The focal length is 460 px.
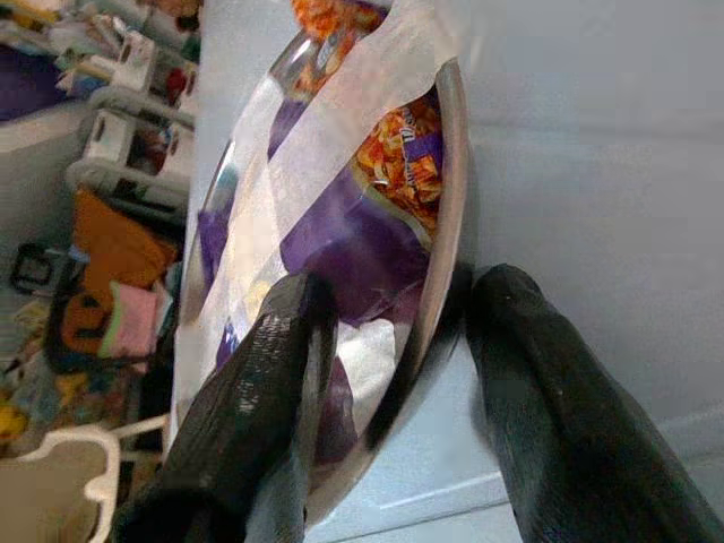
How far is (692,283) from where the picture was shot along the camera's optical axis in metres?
0.080

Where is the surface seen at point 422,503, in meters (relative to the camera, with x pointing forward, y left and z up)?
(0.103, -0.013, -0.054)

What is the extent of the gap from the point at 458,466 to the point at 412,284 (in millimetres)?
40

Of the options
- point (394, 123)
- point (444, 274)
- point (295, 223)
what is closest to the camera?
point (444, 274)

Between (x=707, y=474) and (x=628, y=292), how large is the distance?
3.2cm

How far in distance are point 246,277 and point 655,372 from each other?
131 mm

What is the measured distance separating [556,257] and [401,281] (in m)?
0.034

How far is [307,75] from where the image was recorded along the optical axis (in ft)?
0.542

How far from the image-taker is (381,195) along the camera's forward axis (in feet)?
0.358

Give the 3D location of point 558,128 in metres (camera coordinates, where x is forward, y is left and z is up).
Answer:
(0.106, -0.044, 0.032)

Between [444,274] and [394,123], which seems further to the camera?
[394,123]

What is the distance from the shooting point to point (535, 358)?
6.7 centimetres

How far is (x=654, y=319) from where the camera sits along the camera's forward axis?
82 millimetres

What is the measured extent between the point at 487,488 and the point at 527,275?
0.143ft

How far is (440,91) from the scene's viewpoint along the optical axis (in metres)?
0.100

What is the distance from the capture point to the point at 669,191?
0.286 ft

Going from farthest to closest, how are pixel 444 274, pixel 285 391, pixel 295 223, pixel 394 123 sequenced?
pixel 295 223 → pixel 394 123 → pixel 444 274 → pixel 285 391

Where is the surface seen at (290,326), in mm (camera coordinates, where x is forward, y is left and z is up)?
(72, 12, -9)

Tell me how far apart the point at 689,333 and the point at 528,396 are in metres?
0.034

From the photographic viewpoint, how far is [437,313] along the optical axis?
82mm

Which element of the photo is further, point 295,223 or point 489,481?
point 295,223

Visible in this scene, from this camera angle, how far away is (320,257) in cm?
12.3

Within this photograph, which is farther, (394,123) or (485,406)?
(394,123)
